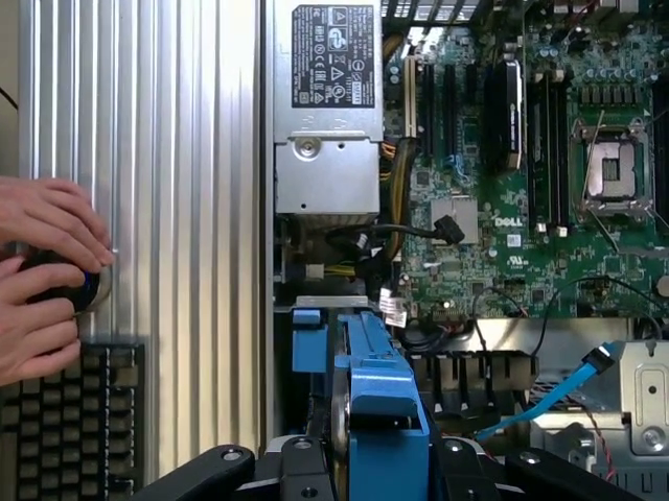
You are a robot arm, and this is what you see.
distance between the desk near (177, 209) and the spot at pixel (506, 136): 318 millimeters
closest to lens, the spot at pixel (41, 157) or the spot at pixel (506, 136): the spot at pixel (506, 136)
depth to the keyboard near (69, 424): 376 millimeters
camera proximity the spot at pixel (628, 463) vs the desk near (177, 209): the spot at pixel (628, 463)
direct distance the spot at pixel (254, 231)–the spot at pixel (253, 402): 174 millimeters
